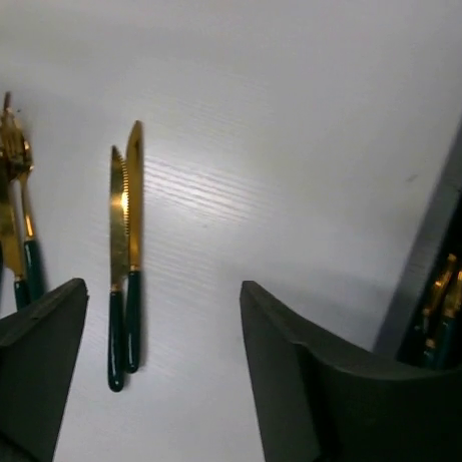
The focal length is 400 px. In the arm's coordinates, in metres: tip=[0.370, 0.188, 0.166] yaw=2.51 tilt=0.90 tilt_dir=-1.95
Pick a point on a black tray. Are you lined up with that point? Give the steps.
Black tray: pixel (447, 236)
Going straight down, the gripper lands at: (231, 261)
Gap right in the picture ~ 0.135 m
Gap up in the picture ~ 0.019 m
Picture right, in the arm's axes = (cos(yaw), sin(yaw)) = (cos(2.51), sin(2.51)) = (-0.807, 0.590)
Picture up, in the arm's axes = (-sin(yaw), cos(yaw)) = (-0.590, -0.807)
Move = gap right * picture right + gap up * picture up = 0.135 * (-0.807, 0.590) + 0.019 * (-0.590, -0.807) = (-0.120, 0.064) m
Goal = tip + move = (0.370, 0.188) + (-0.120, 0.064) = (0.250, 0.252) m
Distance to move = sqrt((-0.120)**2 + 0.064**2) = 0.136 m
Lined up (within 0.02 m)? 0.136 >= 0.02, so no
